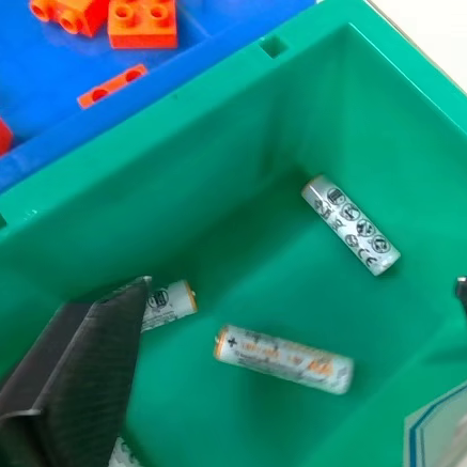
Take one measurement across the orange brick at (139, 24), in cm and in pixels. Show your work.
Real span ≈ 3.3 cm
Edges: (108, 24), (175, 24)
Apparent span = 175 − 108 = 67 px
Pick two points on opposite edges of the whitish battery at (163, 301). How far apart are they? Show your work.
Real span ≈ 1.5 cm
Edges: (159, 288), (171, 320)
Apparent span = √((171 − 159)² + (320 − 288)²) = 34 px
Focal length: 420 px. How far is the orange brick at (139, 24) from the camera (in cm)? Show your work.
Distance from the camera = focal length × real span / apparent span = 420 × 3.3 / 67 = 20.7 cm
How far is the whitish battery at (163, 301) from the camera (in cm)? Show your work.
Distance from the camera = focal length × real span / apparent span = 420 × 1.5 / 34 = 18.5 cm
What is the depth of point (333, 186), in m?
0.197
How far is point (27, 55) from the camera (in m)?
0.210
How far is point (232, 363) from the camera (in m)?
0.179
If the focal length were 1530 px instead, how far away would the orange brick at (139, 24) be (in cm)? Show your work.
Distance from the camera = focal length × real span / apparent span = 1530 × 3.3 / 67 = 75.4 cm
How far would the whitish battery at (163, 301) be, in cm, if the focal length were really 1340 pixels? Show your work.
Distance from the camera = focal length × real span / apparent span = 1340 × 1.5 / 34 = 59.1 cm
